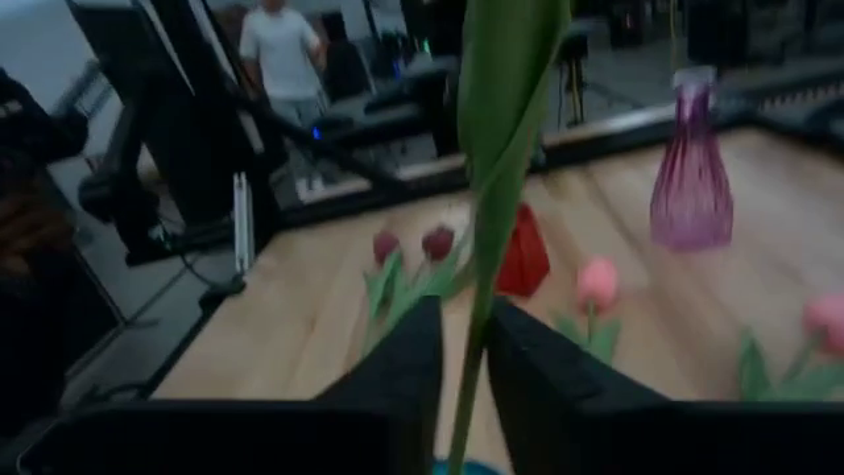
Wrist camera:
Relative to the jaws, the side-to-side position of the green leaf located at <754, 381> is eighteen centimetres right.
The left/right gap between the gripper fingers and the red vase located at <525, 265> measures eight centimetres right.
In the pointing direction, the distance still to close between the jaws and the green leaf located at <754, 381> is eleven centimetres.
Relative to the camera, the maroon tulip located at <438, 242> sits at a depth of forty-eight centimetres.
